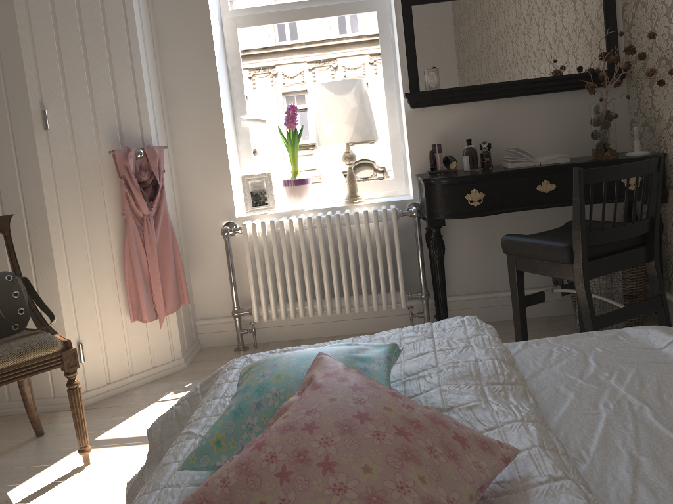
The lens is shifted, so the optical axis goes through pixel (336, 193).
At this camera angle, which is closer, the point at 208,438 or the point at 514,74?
the point at 208,438

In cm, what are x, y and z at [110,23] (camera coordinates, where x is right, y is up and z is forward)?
(-104, 78, 267)

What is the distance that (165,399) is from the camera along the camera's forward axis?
2541 millimetres

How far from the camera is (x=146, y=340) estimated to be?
2.77 m

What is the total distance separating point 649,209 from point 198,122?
7.03 ft

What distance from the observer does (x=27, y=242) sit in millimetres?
2495

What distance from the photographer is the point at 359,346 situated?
1171 mm

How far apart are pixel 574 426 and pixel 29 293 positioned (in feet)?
6.30

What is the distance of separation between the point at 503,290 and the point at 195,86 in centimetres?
195

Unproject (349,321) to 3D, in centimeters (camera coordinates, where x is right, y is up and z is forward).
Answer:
(7, -69, 311)

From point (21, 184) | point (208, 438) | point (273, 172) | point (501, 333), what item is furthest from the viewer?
point (273, 172)

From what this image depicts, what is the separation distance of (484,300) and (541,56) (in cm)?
129

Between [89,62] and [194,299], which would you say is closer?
[89,62]

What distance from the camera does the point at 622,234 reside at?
6.82 feet

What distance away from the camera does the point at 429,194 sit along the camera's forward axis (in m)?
2.69

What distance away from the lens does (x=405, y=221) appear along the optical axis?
3059 mm

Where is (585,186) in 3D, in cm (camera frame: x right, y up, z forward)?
(112, 3, 261)

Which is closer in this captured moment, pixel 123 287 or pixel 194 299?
pixel 123 287

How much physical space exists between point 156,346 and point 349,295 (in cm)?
98

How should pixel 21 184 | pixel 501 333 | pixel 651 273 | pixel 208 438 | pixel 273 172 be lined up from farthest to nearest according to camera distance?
pixel 273 172
pixel 501 333
pixel 21 184
pixel 651 273
pixel 208 438

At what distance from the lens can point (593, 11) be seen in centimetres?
291

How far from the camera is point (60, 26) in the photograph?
2521mm

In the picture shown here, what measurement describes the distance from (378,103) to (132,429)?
2.03 m
